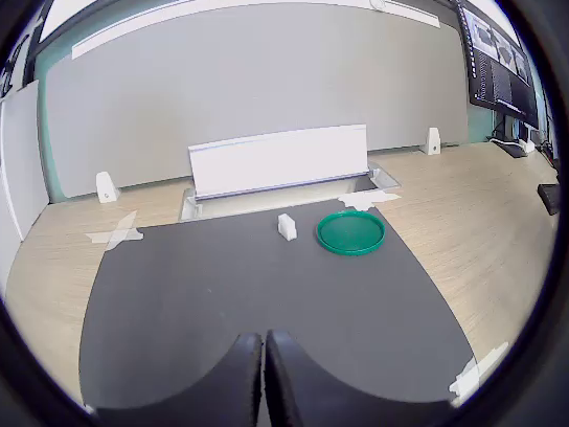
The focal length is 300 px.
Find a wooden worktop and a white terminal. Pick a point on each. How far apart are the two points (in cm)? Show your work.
Wooden worktop: pixel (479, 207), depth ~ 35.0 cm
White terminal: pixel (287, 227), depth ~ 35.4 cm
Difference across the image ~ 32.0 cm
Depth difference = 35.4 - 35.0 = 0.4 cm
Distance = sqrt(difference across the image**2 + depth difference**2) = sqrt(32.0**2 + 0.4**2) = 32.0 cm
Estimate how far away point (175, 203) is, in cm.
46.3
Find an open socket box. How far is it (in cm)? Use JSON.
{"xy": [280, 160], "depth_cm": 50.8}
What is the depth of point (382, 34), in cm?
43.7
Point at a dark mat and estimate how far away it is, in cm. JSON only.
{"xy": [249, 291], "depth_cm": 28.2}
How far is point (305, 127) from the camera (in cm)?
50.5
